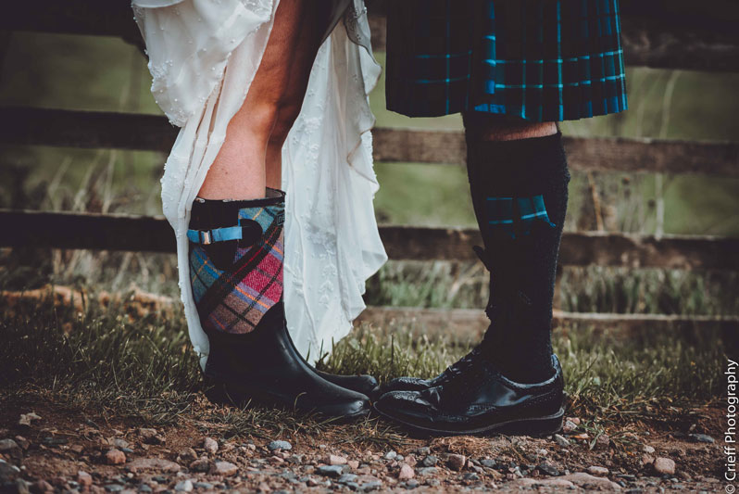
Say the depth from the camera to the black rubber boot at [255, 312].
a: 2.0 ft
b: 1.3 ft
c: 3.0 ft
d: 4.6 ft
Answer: d
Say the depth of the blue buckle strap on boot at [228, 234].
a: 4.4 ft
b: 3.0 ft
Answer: a
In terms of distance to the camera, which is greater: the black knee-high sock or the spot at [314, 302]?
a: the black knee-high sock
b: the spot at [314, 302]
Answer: b
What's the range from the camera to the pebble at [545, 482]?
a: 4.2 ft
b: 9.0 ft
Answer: a
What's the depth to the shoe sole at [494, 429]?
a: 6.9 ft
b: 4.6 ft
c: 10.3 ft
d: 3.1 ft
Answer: b
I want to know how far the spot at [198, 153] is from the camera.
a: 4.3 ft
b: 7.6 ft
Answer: a
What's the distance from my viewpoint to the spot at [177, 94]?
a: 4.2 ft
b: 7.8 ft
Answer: a
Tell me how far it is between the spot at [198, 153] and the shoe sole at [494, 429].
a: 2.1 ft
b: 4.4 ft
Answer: a
